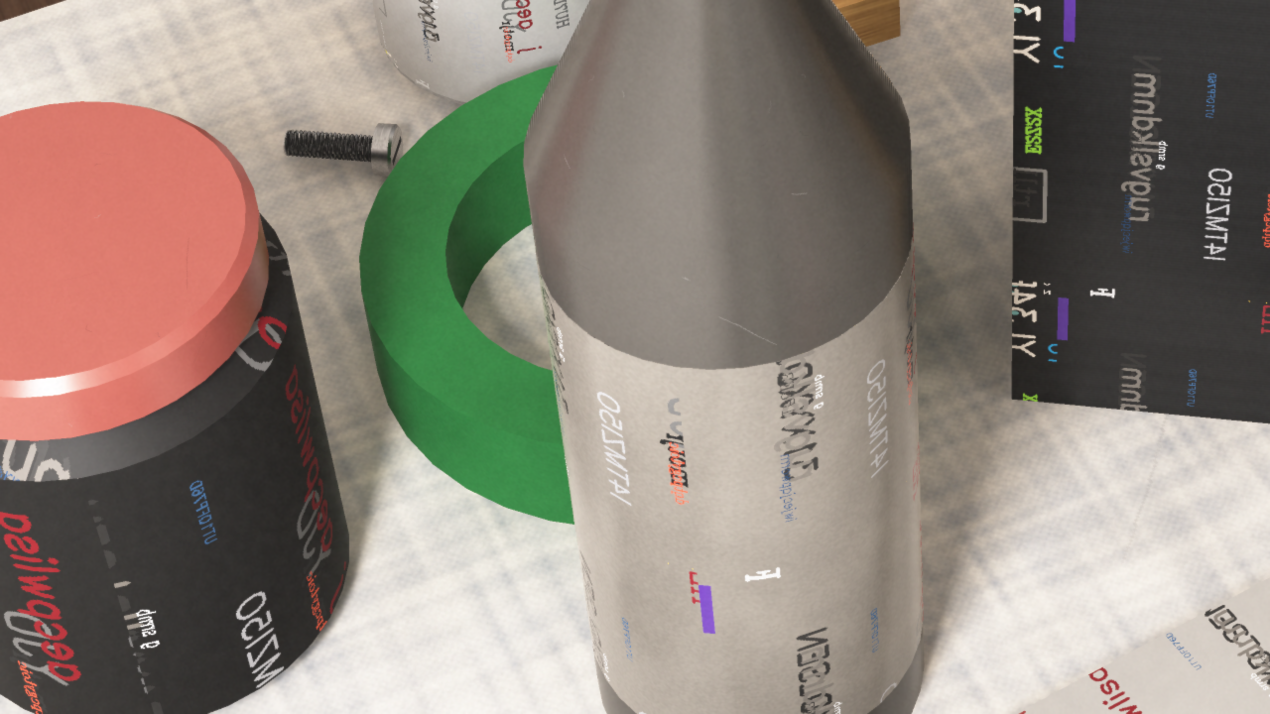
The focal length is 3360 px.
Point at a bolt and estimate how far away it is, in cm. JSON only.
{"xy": [349, 147], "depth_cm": 72.3}
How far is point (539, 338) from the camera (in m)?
0.692
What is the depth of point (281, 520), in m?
0.608
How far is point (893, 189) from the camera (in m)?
0.520
